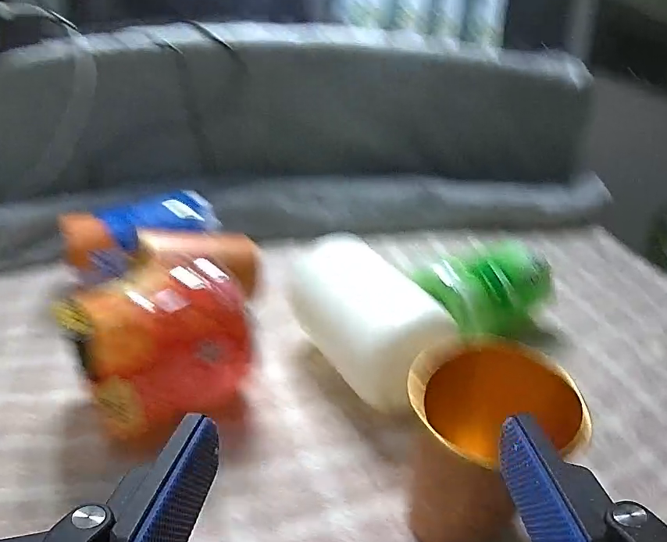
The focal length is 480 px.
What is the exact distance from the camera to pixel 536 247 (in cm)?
50.8

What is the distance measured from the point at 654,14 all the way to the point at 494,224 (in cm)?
164.4

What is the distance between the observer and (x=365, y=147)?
508mm

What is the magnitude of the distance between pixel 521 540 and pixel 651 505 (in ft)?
0.298

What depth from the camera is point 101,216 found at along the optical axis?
352 millimetres

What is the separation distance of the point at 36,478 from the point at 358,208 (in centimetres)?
37.5

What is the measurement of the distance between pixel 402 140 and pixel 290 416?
35.1 centimetres

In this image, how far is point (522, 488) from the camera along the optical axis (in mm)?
92

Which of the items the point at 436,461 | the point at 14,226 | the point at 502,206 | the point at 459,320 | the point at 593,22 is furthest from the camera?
the point at 593,22

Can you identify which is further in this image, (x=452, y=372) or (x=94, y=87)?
(x=94, y=87)

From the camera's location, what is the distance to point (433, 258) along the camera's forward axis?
0.467 metres

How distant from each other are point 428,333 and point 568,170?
0.476 metres

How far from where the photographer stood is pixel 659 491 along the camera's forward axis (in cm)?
21.8

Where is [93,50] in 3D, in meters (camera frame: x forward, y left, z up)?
(0.380, 0.228, 0.209)

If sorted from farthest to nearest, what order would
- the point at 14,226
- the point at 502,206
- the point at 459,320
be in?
the point at 502,206 → the point at 14,226 → the point at 459,320

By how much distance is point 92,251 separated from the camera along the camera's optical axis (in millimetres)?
332

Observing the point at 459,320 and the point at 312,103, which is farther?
the point at 312,103

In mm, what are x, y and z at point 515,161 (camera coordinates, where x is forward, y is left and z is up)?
(572, -230, 142)

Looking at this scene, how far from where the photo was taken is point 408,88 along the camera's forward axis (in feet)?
1.605

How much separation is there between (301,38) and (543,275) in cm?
31.8

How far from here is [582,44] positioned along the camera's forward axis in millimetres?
1334

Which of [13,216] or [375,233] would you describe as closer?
[13,216]

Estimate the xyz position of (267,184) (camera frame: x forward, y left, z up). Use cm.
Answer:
(47.7, 6.7, 8.7)
